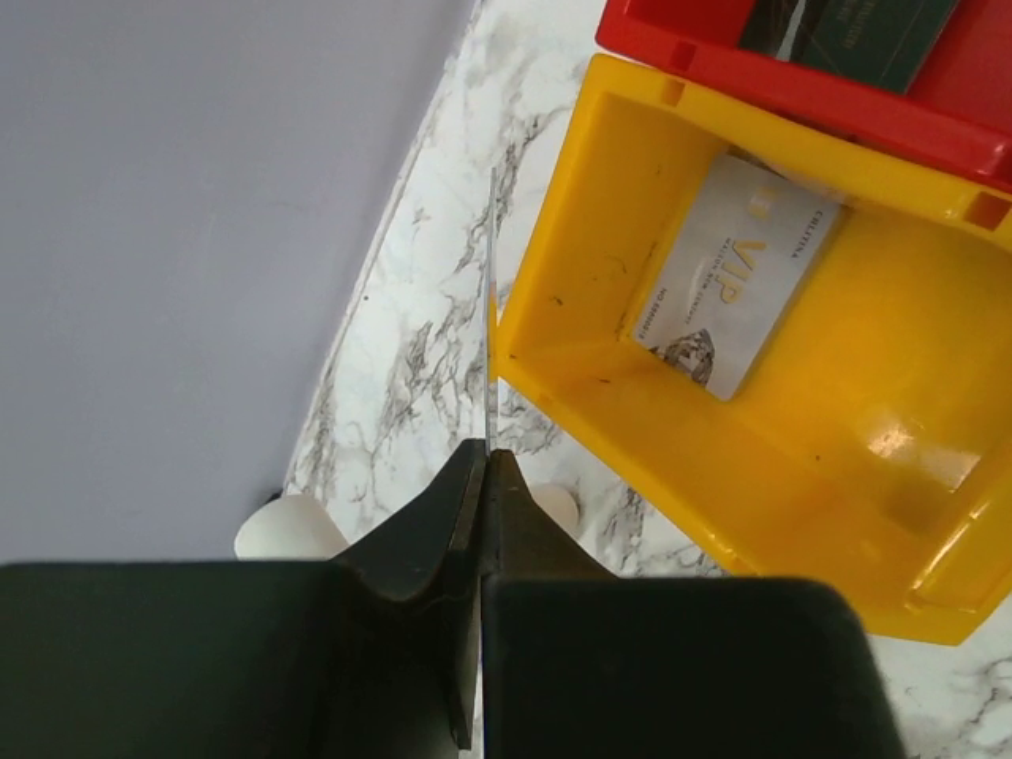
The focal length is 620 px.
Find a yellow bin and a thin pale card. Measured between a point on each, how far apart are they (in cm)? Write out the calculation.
Yellow bin: at (851, 470), depth ≈ 23.1 cm
Thin pale card: at (753, 233), depth ≈ 23.9 cm
Gap in the image plane ≈ 9.7 cm
Depth gap = 23.9 − 23.1 = 0.8 cm
Distance = √(gap in the image plane² + depth gap²) = √(9.7² + 0.8²) = 9.7 cm
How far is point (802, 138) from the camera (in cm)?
15.9
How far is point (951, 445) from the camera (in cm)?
20.8
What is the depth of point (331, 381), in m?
0.501
